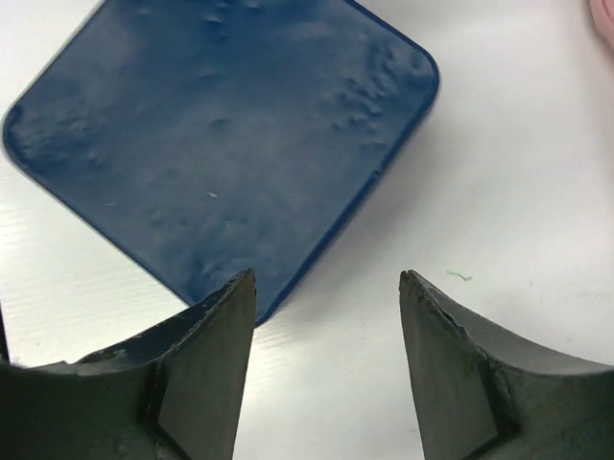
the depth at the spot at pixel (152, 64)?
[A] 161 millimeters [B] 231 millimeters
B
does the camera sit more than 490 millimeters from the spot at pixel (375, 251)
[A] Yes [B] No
B
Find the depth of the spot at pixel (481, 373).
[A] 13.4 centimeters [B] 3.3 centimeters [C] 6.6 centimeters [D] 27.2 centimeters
C
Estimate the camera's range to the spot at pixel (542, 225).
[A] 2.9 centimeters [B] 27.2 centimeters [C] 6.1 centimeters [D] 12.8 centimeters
B
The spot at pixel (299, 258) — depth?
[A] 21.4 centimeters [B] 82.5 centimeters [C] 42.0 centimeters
A
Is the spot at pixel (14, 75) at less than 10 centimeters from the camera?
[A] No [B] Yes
A
